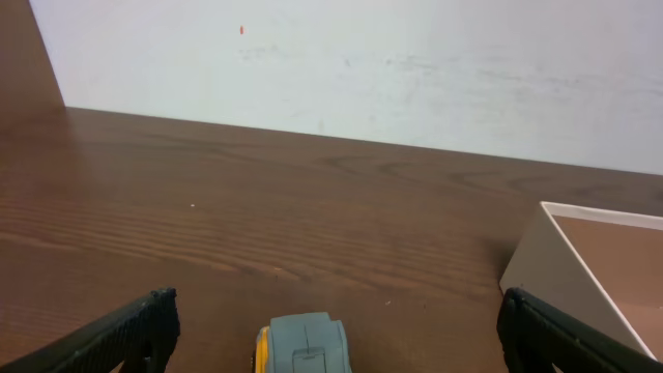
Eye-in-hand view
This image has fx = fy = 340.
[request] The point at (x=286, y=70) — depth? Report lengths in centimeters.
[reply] 55.9 cm.
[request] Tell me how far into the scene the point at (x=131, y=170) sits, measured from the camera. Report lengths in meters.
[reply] 0.462 m.
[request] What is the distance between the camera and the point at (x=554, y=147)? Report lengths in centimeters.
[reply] 58.4 cm.
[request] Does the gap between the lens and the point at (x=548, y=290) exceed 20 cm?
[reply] Yes.
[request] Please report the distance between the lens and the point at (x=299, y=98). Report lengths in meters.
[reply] 0.581 m.
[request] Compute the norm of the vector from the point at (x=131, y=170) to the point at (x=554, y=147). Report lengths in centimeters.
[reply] 68.0 cm.
